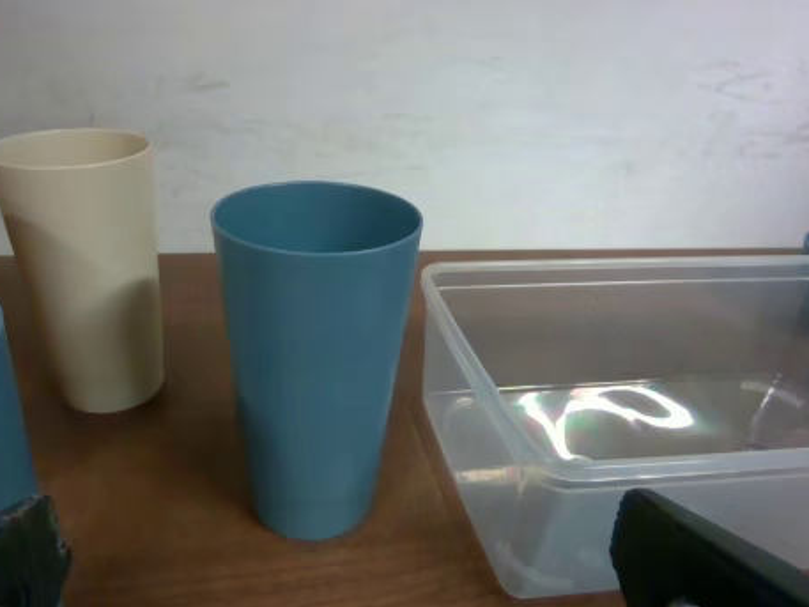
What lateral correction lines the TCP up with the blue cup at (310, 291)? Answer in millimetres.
I'd say 12 mm left.
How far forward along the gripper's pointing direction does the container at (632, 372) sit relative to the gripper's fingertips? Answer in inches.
11.6 in along the approach axis.
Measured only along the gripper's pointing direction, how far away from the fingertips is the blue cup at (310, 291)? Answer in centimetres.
The blue cup at (310, 291): 12.7 cm.
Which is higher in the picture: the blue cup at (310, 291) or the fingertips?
The blue cup at (310, 291) is higher in the picture.
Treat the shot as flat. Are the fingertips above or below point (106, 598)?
The fingertips appear above point (106, 598) in the shot.
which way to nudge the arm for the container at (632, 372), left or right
From what I can see, right.
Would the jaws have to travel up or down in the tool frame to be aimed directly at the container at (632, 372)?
Shift down.
